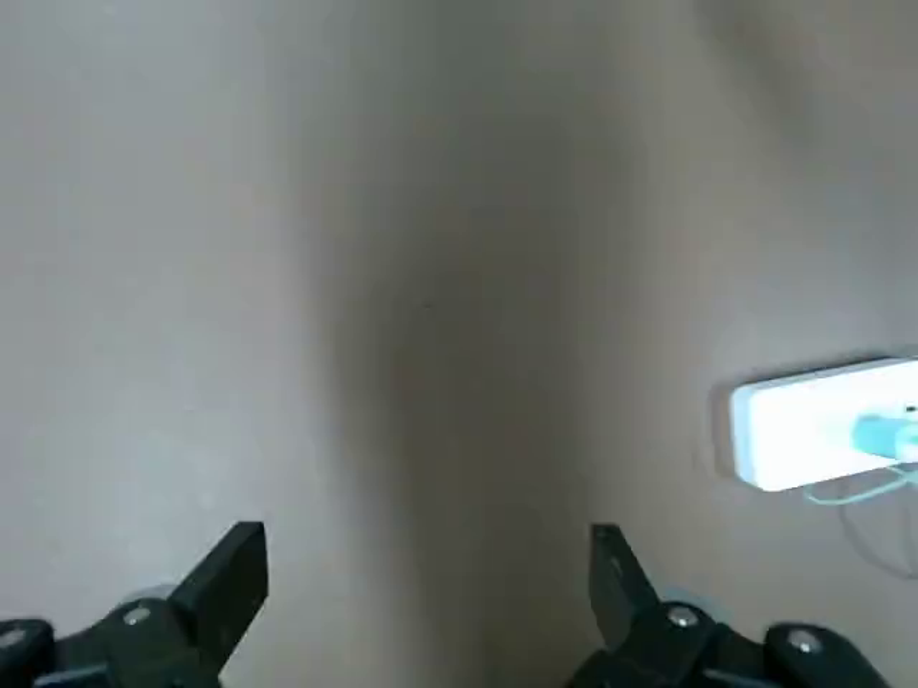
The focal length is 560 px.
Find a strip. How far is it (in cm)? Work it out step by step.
Position in the image: (824, 424)
Opposite edges: (817, 372), (837, 477)
Size in the image = sqrt((837 - 817)**2 + (477 - 372)**2) = 107 px
Physical size ~ 9.1 cm
Distance from the camera = focal length * physical size / size in the image = 560 * 9.1 / 107 = 47.6 cm
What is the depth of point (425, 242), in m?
0.418
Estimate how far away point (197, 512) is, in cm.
39.8
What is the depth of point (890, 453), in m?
0.450
